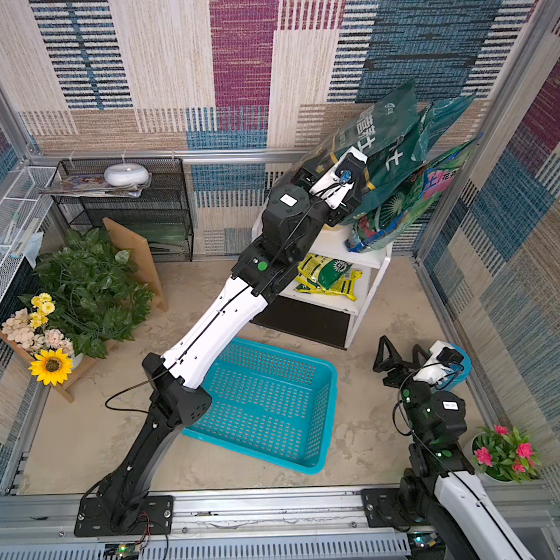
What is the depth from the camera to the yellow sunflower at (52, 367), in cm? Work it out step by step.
Real span ≈ 7.3 cm
Edge pixels: (39, 354), (66, 380)
Span in the image = √((66 - 39)² + (380 - 354)²) = 37 px
Focal length ≈ 350 px
Distance from the camera = focal length × real span / span in the image = 350 × 7.3 / 37 = 69.1 cm
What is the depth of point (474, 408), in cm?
90.4
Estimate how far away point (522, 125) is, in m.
0.81
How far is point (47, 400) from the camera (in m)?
0.92
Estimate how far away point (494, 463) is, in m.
0.70
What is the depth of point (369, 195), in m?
0.64
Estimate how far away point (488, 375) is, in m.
0.95
